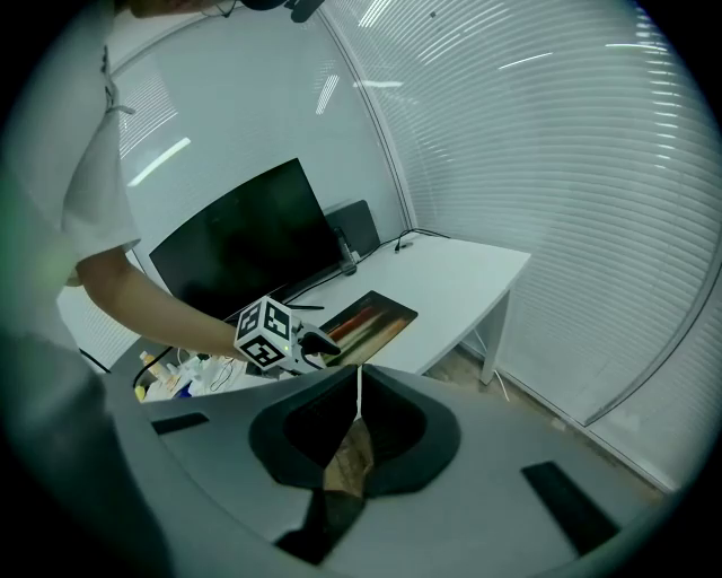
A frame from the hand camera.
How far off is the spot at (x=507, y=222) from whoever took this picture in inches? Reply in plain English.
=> Around 17.4 in.
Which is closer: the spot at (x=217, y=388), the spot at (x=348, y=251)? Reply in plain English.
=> Should be the spot at (x=217, y=388).
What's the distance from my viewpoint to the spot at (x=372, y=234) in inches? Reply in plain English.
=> 31.0 in or so.
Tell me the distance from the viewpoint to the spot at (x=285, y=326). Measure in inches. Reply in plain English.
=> It's 10.2 in away.
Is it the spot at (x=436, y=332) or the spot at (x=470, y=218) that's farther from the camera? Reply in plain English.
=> My answer is the spot at (x=470, y=218).
